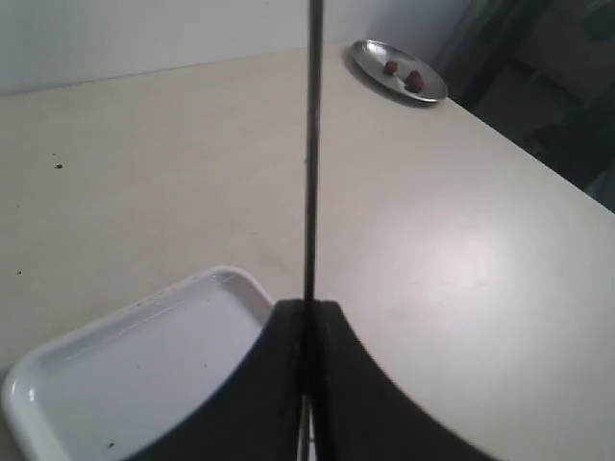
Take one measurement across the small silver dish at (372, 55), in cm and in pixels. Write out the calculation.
Real size ≈ 20.2 cm
Edge pixels: (351, 47), (447, 95)
Size in pixels = √((447 - 351)² + (95 - 47)²) = 107 px
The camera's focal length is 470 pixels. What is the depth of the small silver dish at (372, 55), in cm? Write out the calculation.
Depth = focal length · real size / size in pixels = 470 · 20.2 / 107 = 88.7 cm
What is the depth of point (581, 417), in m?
0.439
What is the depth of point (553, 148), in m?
1.623
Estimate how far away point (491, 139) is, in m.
0.823
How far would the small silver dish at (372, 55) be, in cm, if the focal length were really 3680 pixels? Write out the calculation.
Depth = focal length · real size / size in pixels = 3680 · 20.2 / 107 = 694.7 cm
